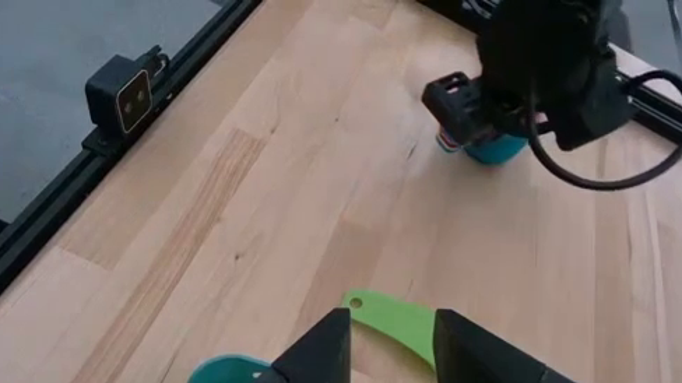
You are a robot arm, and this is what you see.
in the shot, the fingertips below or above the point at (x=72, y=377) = above
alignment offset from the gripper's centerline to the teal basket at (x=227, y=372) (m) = 0.087 to the left, 0.120 down
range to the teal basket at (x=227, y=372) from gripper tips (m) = 0.208
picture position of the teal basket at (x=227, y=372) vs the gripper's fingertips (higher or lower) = lower
